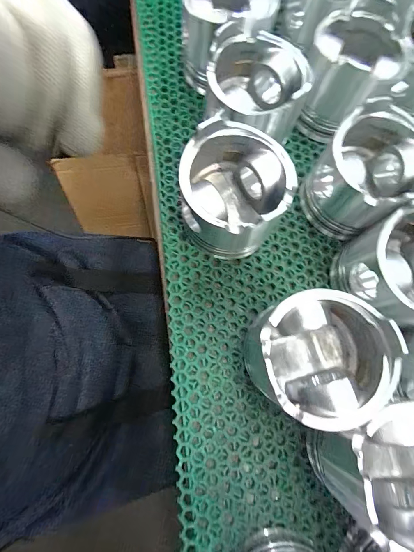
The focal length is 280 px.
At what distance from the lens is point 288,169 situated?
22.7 centimetres

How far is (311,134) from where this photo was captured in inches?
12.61

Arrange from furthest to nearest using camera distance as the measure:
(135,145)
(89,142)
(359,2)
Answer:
(135,145), (359,2), (89,142)

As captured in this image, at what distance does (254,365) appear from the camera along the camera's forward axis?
26.2 centimetres

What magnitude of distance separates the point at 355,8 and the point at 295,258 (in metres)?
0.25

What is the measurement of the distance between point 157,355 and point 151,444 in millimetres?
123

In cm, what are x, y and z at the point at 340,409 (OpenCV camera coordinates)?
(9.0, 9.0, 18.8)

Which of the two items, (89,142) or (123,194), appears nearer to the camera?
(89,142)

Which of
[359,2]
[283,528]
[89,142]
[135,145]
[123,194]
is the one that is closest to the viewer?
[89,142]

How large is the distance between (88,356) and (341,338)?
0.905ft

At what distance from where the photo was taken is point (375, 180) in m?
0.27

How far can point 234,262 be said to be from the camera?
285 millimetres

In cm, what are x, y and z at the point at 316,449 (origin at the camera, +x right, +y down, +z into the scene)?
(9.5, 15.0, 24.2)

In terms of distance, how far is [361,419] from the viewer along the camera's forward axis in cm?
18.4

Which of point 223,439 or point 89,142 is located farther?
point 223,439

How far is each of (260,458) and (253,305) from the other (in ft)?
0.44

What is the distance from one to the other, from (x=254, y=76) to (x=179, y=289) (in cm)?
22.0

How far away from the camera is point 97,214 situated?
29.97 inches

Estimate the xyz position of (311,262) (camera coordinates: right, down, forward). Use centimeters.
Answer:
(10.8, -1.4, 28.8)

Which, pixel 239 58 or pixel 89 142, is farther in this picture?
pixel 239 58

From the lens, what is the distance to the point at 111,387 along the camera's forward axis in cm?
37.1

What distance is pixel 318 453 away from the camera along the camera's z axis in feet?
0.79

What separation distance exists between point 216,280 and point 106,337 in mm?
194
